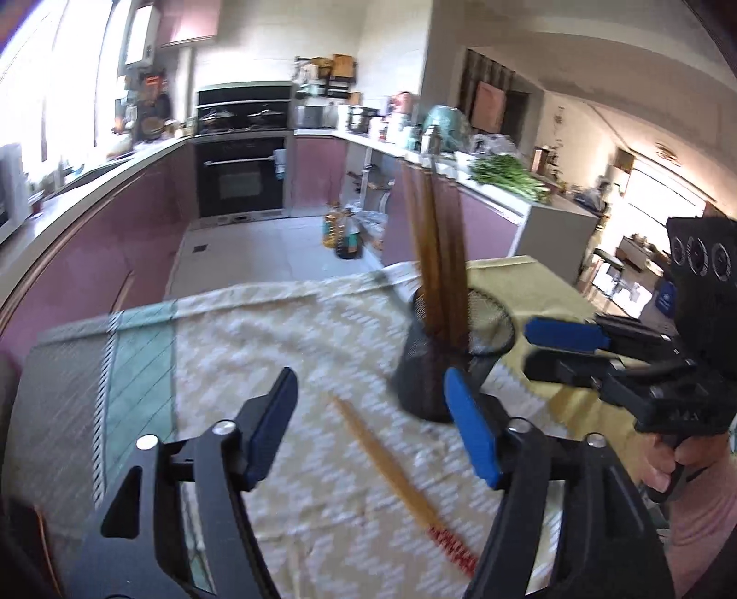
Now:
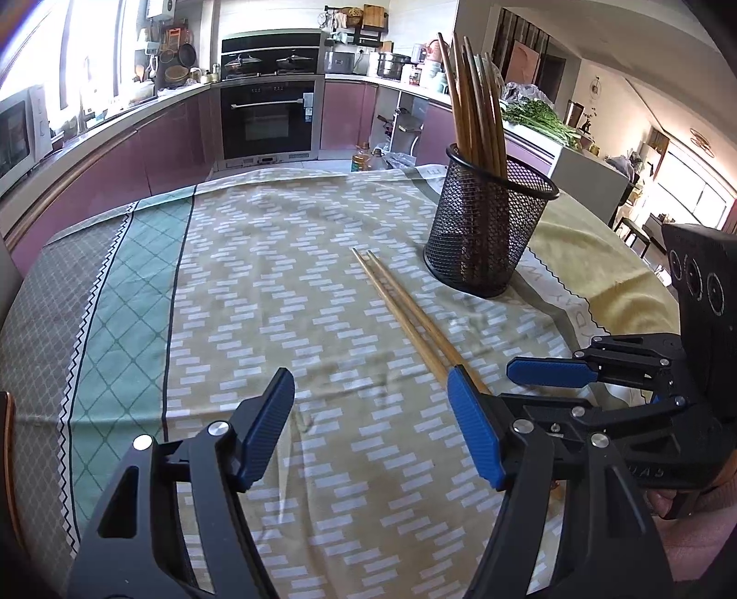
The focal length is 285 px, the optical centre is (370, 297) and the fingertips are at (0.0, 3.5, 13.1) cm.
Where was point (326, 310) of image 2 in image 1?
[311, 456]
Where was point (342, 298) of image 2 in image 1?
[324, 443]
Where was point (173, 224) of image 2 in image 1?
[160, 351]
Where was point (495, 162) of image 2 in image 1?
[458, 312]
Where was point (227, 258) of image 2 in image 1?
[216, 402]
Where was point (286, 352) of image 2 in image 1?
[282, 497]
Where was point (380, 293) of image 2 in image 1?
[354, 435]
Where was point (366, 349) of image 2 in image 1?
[348, 488]
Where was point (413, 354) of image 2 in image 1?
[385, 488]
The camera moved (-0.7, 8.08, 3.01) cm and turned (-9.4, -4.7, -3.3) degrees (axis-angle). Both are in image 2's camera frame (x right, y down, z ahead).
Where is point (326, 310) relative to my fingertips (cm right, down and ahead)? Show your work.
Same point in image 1: (311, 456)
Lens distortion: too large to triangulate
Depth ≈ 18.8 cm
Right of the camera = (x - centre x) · depth / focal length = (326 - 370) · 18.8 / 285 = -2.9 cm
Down from the camera = (y - centre y) · depth / focal length = (310 - 297) · 18.8 / 285 = 0.9 cm
From the fingertips = (right, down, depth) - fingertips = (-2.9, 0.9, 18.8) - (0.0, 3.5, 13.1) = (-2.9, -2.6, 5.7) cm
Between the fingers? no
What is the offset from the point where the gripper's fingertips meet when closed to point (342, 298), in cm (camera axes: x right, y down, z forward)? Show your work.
Same point in image 1: (324, 443)
Lens distortion: too large to triangulate
Depth ≈ 19.8 cm
Right of the camera = (x - centre x) · depth / focal length = (342 - 370) · 19.8 / 285 = -1.9 cm
Down from the camera = (y - centre y) · depth / focal length = (298 - 297) · 19.8 / 285 = 0.1 cm
From the fingertips = (right, down, depth) - fingertips = (-1.9, 0.1, 19.8) - (0.0, 3.5, 13.1) = (-1.9, -3.4, 6.7) cm
Between the fingers? no
